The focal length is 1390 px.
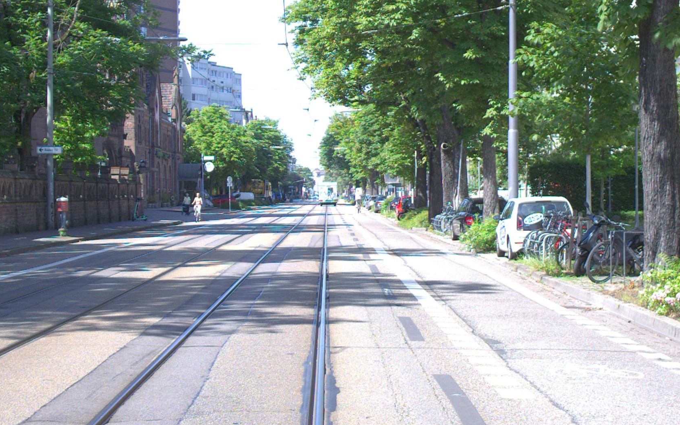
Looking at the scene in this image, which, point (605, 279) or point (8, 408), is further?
point (605, 279)

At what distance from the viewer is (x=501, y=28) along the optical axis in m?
38.2

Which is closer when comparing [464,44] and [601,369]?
[601,369]

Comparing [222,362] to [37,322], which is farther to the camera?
[37,322]

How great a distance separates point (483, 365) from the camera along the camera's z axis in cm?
1255

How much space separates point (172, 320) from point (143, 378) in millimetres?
5448

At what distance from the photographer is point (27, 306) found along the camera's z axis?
1913 cm

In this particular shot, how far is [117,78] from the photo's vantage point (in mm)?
60447

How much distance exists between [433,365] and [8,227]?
118ft

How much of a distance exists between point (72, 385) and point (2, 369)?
1433mm

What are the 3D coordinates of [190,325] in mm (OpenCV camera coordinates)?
(-1756, 1308, 16278)

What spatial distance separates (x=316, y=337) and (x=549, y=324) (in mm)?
3418

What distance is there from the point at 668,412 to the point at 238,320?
25.5 feet

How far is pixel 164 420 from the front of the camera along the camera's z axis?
30.7ft

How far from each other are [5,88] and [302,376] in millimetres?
45063

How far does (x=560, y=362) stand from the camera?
1282 cm

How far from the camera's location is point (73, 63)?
60695 millimetres

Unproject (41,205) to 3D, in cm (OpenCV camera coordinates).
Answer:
(-1108, -25, 5171)

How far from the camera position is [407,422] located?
9.33 m

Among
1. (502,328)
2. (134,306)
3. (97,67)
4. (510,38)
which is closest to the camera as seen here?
(502,328)

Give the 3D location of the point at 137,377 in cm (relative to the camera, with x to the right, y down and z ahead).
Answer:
(-172, 139, 1178)

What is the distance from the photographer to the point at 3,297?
21.0 meters

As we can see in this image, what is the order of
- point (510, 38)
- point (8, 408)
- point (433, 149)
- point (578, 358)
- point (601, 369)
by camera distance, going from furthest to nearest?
point (433, 149) > point (510, 38) > point (578, 358) > point (601, 369) > point (8, 408)
